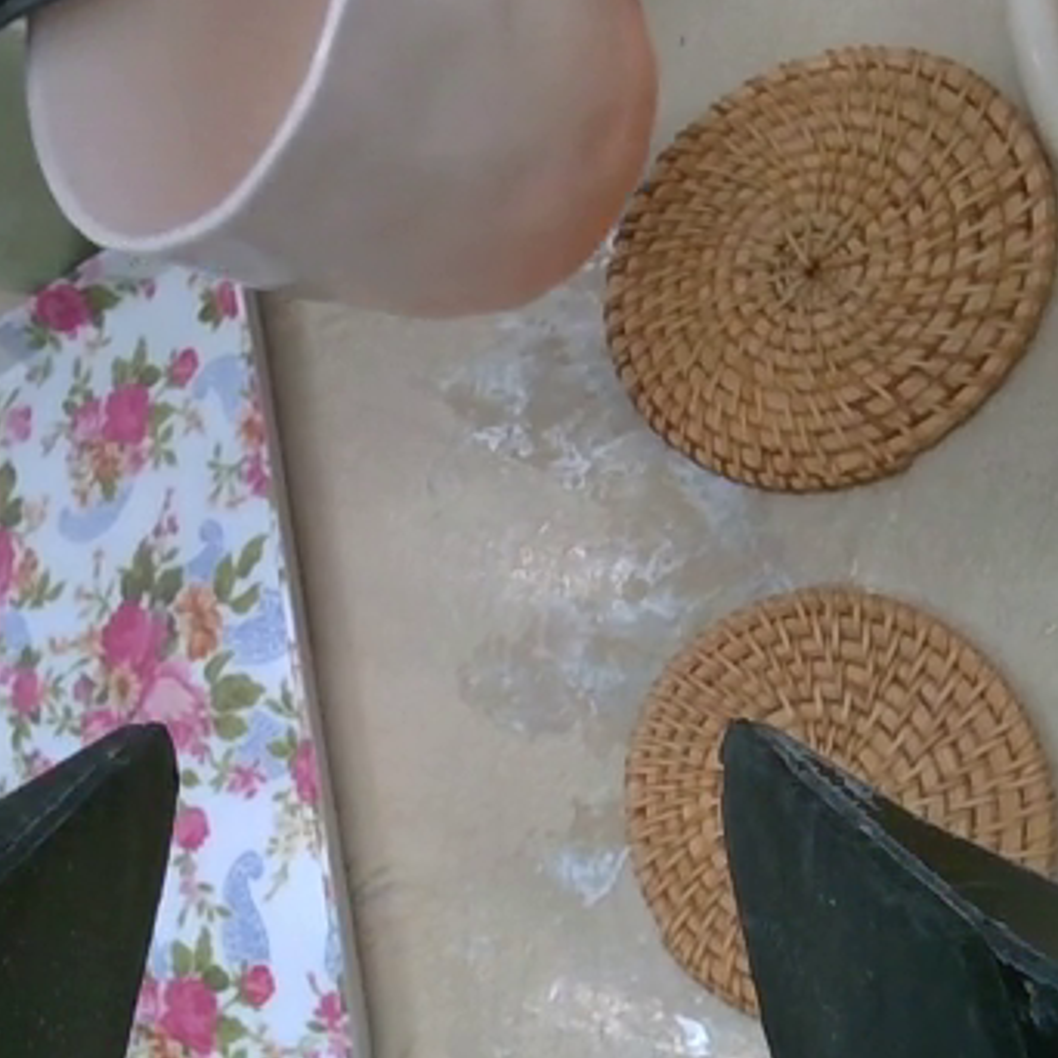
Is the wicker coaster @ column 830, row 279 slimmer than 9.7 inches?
yep
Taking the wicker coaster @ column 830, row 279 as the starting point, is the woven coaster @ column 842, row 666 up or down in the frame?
down
